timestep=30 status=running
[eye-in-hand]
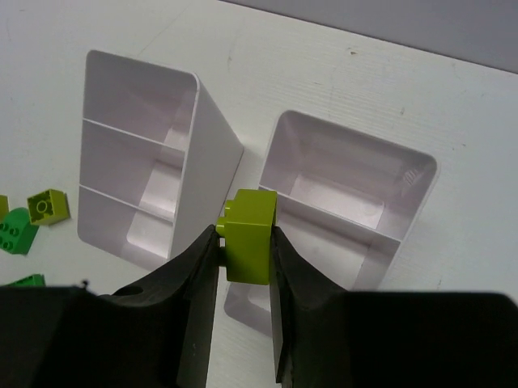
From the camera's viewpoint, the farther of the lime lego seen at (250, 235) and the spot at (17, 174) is the spot at (17, 174).
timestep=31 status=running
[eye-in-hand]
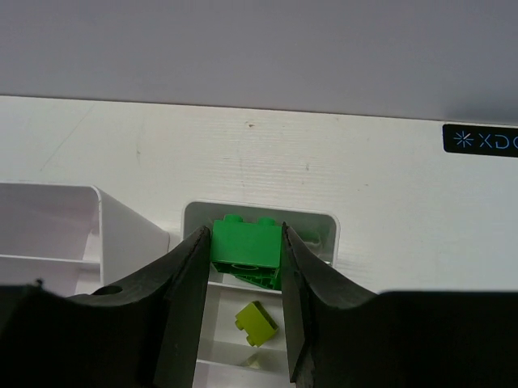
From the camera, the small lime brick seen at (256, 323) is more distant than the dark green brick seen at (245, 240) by 0.124 meters.
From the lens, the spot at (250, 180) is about 0.341 meters away.
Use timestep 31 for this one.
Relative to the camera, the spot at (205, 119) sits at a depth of 0.370 meters.
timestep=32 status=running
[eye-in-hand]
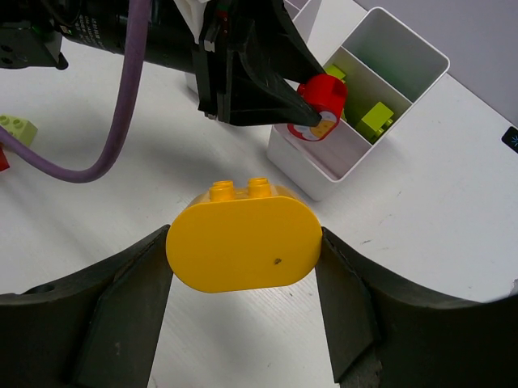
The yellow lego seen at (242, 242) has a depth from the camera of 0.127 meters.
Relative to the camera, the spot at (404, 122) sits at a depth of 0.433 meters.
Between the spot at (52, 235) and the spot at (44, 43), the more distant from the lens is the spot at (52, 235).
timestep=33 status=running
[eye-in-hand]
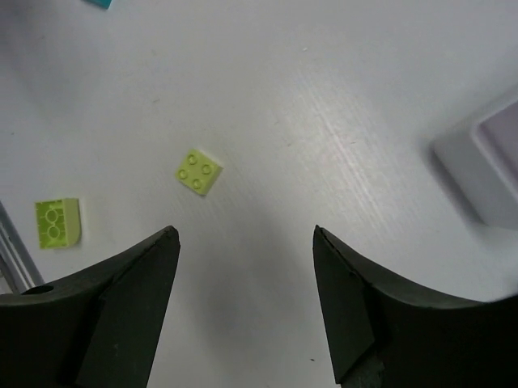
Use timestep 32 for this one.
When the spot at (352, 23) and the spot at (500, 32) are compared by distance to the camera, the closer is the spot at (500, 32).
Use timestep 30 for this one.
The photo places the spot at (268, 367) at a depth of 0.293 meters.
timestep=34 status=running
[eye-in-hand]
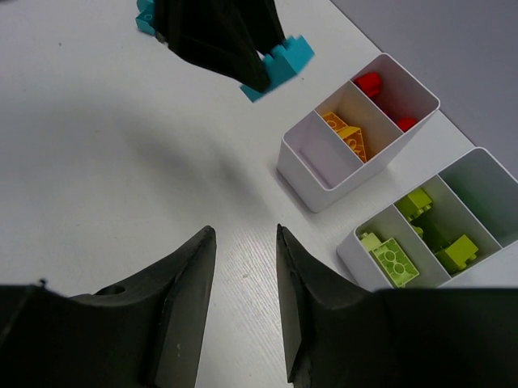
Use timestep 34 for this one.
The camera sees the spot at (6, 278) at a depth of 0.362 meters.
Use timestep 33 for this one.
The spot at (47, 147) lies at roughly 0.329 meters from the camera.
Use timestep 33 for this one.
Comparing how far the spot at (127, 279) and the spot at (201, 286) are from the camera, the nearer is the spot at (127, 279).
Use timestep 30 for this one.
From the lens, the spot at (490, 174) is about 0.285 meters away.
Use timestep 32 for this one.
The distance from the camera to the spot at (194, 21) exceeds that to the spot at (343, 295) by 0.084 meters.
